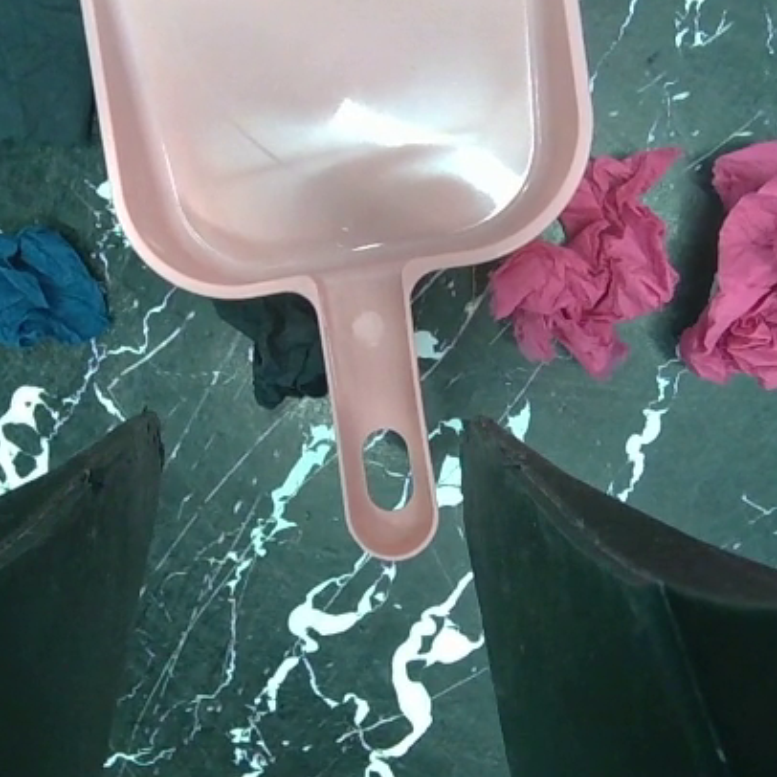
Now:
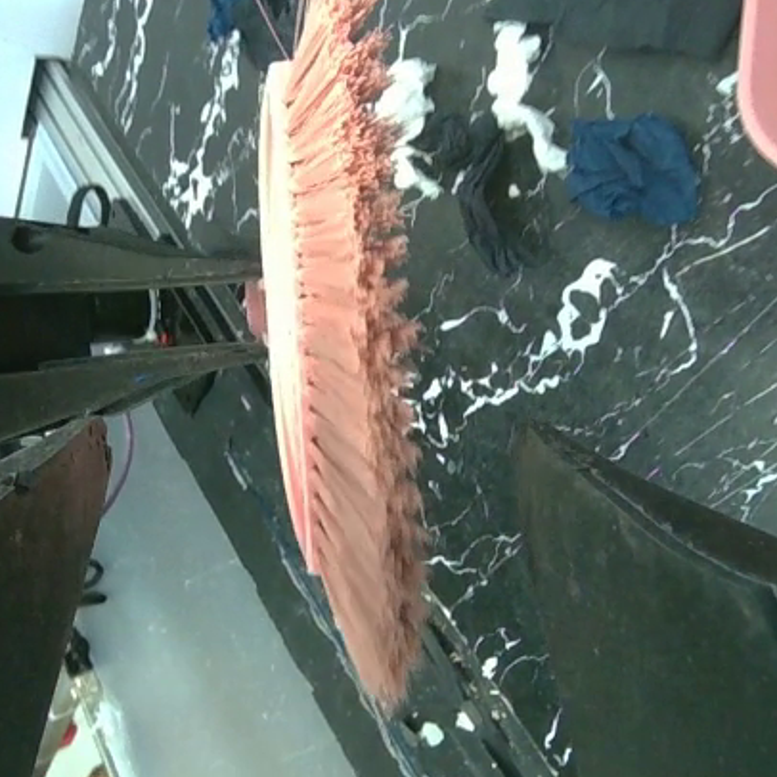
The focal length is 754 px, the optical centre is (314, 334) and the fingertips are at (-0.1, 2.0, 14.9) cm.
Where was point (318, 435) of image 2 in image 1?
out of view
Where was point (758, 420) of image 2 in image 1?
[220, 513]
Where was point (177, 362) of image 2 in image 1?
out of view
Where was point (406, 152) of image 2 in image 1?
out of view
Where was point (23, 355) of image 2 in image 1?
out of view
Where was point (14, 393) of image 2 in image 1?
out of view
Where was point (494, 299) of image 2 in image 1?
out of view
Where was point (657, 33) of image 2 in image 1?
[16, 125]
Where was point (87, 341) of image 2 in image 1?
out of view
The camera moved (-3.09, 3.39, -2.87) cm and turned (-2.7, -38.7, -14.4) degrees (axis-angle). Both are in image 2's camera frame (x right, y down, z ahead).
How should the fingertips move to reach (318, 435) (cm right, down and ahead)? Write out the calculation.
Same point in image 1: out of view, so can't triangulate
Estimated depth: about 16.5 cm
Right of the camera = (x - centre x) * depth / focal length = (318 - 314) * 16.5 / 754 = 0.1 cm
Down from the camera = (y - centre y) * depth / focal length = (435 - 334) * 16.5 / 754 = 2.2 cm
Offset = (right, down, depth) - fingertips = (0.1, 2.2, 16.5) - (-0.1, 2.0, 14.9) = (0.2, 0.2, 1.6) cm
Is that point where the fingertips would close? maybe
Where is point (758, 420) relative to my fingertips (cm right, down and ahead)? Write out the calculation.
Same point in image 1: (220, 513)
Lens distortion: small
Corrected for the turn = (220, 513) rotated by (2.7, 38.7, 14.4) degrees = (722, 536)
Disparity in y = 536 - 420 = 116 px
Pixels from centre = 536 - 334 = 202 px
Depth = (focal length * move down - pixels from centre * move ahead) / disparity = (754 * 3.39 - 202 * (-2.87)) / 116 = (2556.06 - (-579.74)) / 116 = 3135.8 / 116 = 27.0 cm
Right of the camera: about 16.1 cm
Down from the camera: about 3.1 cm
Offset = (right, down, depth) - fingertips = (16.1, 3.1, 27.0) - (-0.1, 2.0, 14.9) = (16.2, 1.1, 12.1) cm
Is that point where the fingertips would close? no
